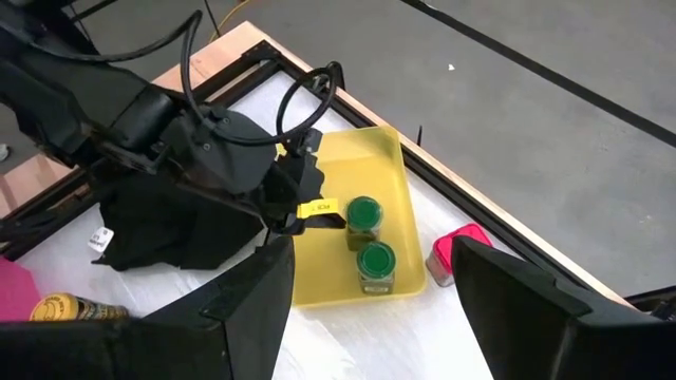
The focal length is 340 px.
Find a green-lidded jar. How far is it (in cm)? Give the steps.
Pixel: (376, 259)
Endpoints: (358, 268), (394, 268)
Apparent span = 394 - 358 = 36 px
Actual span: about 4.0 cm
Depth = focal length * actual span / apparent span = 340 * 4.0 / 36 = 37.8 cm
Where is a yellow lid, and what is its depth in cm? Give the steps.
Pixel: (57, 306)
Endpoints: (36, 307), (77, 307)
Apparent span = 77 - 36 = 41 px
Actual span: about 4.6 cm
Depth = focal length * actual span / apparent span = 340 * 4.6 / 41 = 38.1 cm
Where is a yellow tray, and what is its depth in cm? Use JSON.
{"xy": [360, 159], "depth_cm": 57.5}
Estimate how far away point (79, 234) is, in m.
0.56
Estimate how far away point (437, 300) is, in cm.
46.5
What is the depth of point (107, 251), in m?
0.52
